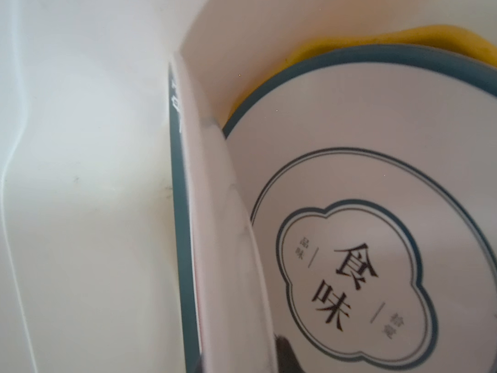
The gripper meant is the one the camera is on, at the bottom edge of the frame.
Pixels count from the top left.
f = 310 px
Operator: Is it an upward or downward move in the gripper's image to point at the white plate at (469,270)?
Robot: up
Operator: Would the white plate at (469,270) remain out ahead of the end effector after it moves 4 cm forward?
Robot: nope
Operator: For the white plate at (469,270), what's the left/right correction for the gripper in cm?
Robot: right: 7.4 cm
